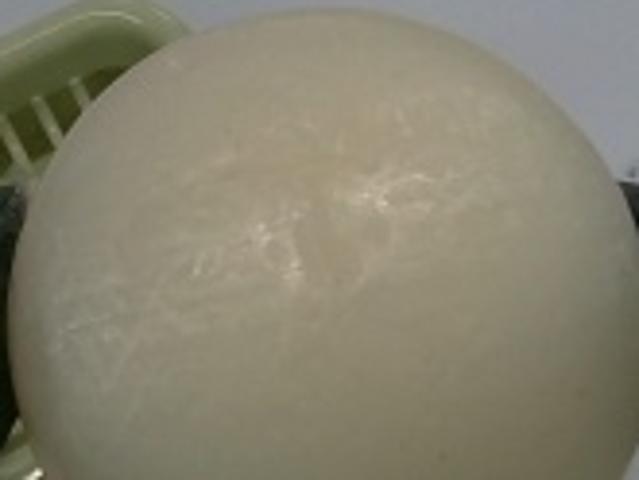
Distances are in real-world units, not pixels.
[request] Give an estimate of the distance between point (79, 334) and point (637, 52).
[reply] 17.1 centimetres
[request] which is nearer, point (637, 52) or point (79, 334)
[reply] point (79, 334)
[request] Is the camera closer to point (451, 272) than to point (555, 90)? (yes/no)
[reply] yes
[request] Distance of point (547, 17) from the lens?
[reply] 20.7 centimetres
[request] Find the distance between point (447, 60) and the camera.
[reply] 8.5 centimetres
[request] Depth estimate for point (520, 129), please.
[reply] 8.3 centimetres
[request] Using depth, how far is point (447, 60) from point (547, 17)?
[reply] 13.4 centimetres
